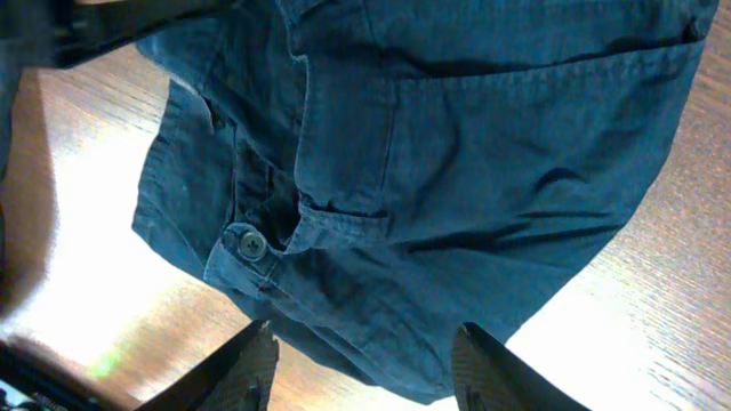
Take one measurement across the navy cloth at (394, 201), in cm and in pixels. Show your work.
Real size: about 31.0 cm
Endpoints: (138, 201), (639, 201)
Size in pixels = 639 - 138 = 501 px
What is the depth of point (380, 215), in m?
0.171
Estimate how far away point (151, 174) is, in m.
0.255
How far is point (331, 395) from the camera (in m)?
0.316
